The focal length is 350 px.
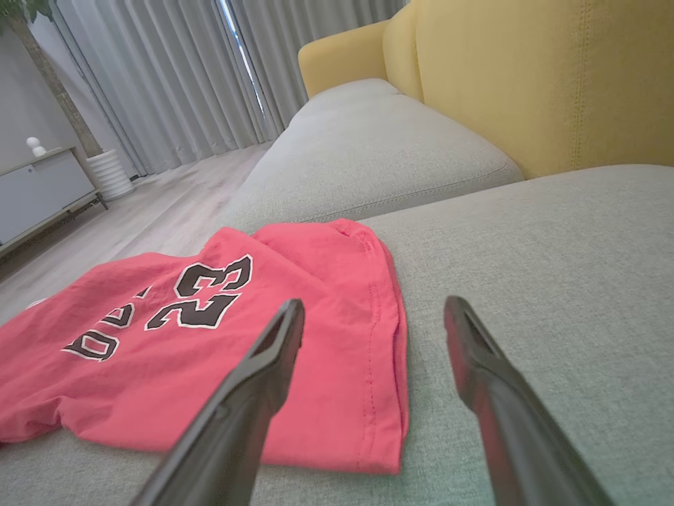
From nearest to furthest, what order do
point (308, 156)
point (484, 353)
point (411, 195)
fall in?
point (484, 353) < point (411, 195) < point (308, 156)

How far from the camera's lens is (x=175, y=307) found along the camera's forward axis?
0.304 metres

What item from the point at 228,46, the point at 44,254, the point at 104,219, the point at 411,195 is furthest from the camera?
the point at 228,46

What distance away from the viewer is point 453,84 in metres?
0.934

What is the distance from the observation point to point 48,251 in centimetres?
222.8

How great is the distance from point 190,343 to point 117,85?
3.997 m

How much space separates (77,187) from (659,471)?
316.8cm

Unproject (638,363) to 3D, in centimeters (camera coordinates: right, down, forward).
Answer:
(14.3, 5.2, 14.6)

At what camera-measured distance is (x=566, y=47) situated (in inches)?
16.86

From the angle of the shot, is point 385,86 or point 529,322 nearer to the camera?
point 529,322

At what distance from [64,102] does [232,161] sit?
1251 millimetres

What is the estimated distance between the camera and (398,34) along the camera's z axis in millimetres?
1601

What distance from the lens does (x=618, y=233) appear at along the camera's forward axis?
0.775 feet

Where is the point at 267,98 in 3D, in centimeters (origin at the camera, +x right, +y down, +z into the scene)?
(-64.1, -143.5, 340.4)

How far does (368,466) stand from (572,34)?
53.5 centimetres

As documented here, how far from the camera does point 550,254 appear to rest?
0.235m

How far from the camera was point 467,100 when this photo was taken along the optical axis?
0.825 metres

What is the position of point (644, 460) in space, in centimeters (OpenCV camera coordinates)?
(11.8, 7.9, 11.3)

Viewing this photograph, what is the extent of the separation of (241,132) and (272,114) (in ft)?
1.148

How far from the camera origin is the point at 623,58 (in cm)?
39.7

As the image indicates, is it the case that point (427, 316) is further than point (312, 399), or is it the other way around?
point (427, 316)

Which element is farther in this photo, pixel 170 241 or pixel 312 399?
pixel 170 241

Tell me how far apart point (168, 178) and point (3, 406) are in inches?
133.20
